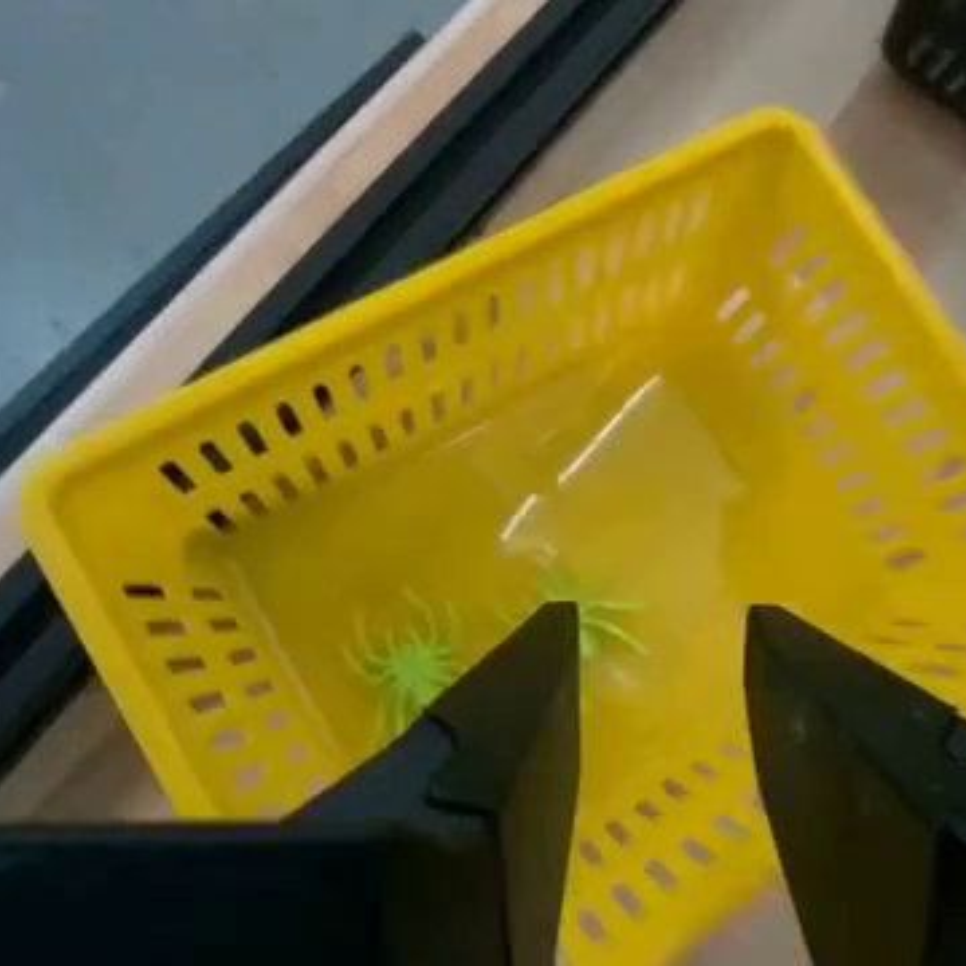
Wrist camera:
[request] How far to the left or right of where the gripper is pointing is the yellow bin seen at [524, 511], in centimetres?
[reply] 2.4 centimetres left, roughly.
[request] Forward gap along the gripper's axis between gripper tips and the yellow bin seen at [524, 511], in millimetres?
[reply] It's 86 millimetres.
